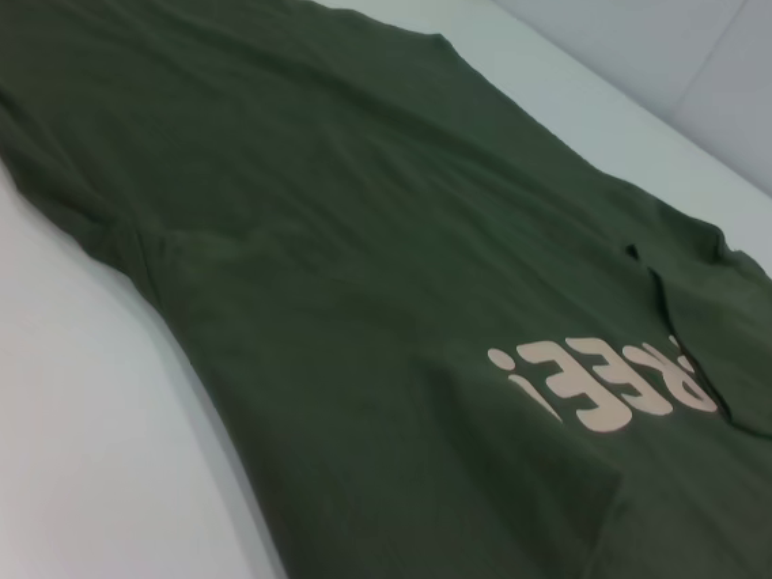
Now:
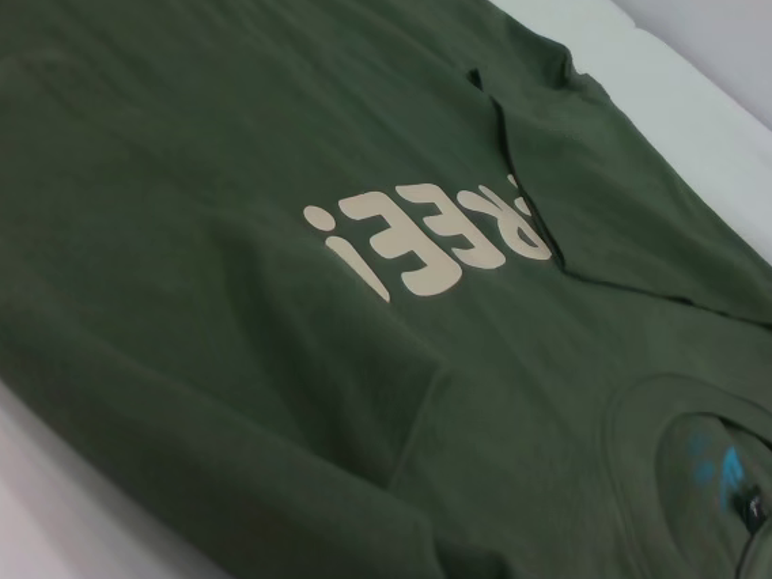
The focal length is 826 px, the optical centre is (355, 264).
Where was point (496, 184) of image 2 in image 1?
[659, 342]
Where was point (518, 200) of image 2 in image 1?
[681, 358]
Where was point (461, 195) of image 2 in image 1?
[626, 349]
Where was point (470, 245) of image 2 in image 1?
[638, 393]
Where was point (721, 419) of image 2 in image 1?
out of view
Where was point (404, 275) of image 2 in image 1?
[579, 412]
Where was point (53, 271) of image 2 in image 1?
[302, 382]
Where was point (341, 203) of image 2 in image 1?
[519, 348]
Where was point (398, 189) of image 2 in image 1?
[568, 341]
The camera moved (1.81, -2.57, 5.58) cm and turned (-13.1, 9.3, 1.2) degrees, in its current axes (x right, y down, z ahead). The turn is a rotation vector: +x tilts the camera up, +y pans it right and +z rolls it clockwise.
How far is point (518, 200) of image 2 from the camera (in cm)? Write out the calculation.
In image 1: (681, 358)
Lens distortion: small
Without the rotation = (681, 358) rotated by (13.1, -9.3, -1.2) degrees = (534, 163)
Parallax in y = 163 - 200 = -37 px
Pixels from centre = 163 - 264 = -101 px
Depth = (focal length * move down - pixels from centre * move ahead) / parallax = (826 * (-2.57) - (-101) * 5.58) / (-37) = (-2122.82 - (-563.58)) / (-37) = -1559.24 / (-37) = 42.1 cm
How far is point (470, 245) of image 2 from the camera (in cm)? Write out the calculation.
In image 1: (638, 393)
Lens distortion: small
Without the rotation = (638, 393) rotated by (13.1, -9.3, -1.2) degrees = (493, 197)
Parallax in y = 197 - 245 = -48 px
Pixels from centre = 197 - 264 = -67 px
Depth = (focal length * move down - pixels from centre * move ahead) / parallax = (826 * (-2.57) - (-67) * 5.58) / (-48) = (-2122.82 - (-373.86)) / (-48) = -1748.96 / (-48) = 36.4 cm
